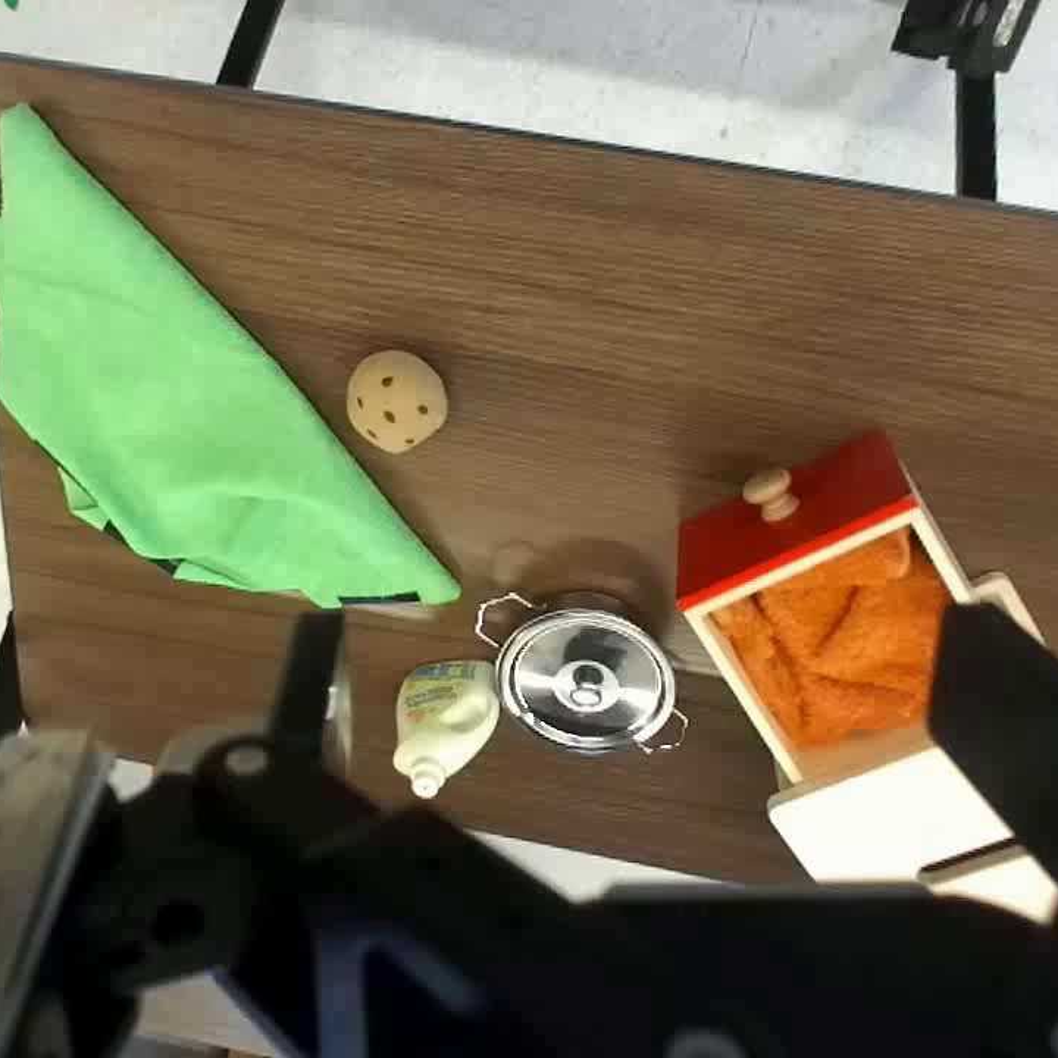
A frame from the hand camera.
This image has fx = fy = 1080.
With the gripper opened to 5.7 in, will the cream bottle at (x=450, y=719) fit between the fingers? yes
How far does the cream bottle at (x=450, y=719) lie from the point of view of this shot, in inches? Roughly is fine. 25 in.
